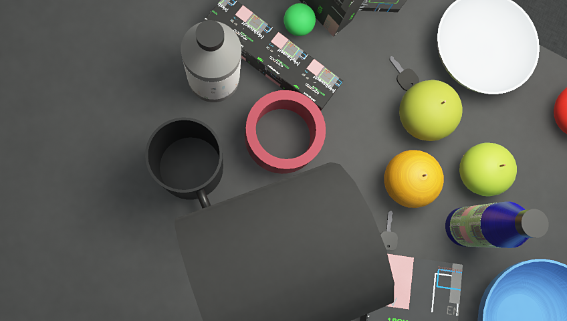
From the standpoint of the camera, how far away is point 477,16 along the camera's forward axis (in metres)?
0.734

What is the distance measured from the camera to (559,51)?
4.765ft

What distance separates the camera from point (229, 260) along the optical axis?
239mm

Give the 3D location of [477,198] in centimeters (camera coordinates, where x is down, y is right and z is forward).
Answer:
(5.2, 26.6, 70.7)

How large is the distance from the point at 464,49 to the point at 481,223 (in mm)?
269

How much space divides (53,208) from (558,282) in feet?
2.153

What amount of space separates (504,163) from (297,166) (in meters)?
0.262

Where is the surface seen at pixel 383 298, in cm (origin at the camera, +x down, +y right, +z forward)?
(6.9, 5.0, 25.9)

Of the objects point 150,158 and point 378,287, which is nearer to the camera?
point 378,287

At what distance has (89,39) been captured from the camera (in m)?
0.682

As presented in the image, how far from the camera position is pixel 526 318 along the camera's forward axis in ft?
2.248

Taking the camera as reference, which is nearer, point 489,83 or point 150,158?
point 150,158

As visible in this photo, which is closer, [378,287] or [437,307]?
[378,287]

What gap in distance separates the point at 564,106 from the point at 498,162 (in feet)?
0.447

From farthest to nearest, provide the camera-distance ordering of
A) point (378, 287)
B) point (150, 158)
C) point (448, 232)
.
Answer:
point (448, 232)
point (150, 158)
point (378, 287)

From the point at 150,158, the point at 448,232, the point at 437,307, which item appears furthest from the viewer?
the point at 448,232

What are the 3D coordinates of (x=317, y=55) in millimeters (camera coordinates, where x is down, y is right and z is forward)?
(-145, 48, 713)

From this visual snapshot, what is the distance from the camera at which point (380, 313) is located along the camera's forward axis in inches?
25.14

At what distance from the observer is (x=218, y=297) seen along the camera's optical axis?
0.235m

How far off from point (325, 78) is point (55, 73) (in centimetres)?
35.1

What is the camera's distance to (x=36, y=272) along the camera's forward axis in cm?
63.2

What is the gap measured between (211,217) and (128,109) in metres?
0.458

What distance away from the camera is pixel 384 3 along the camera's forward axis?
705 millimetres
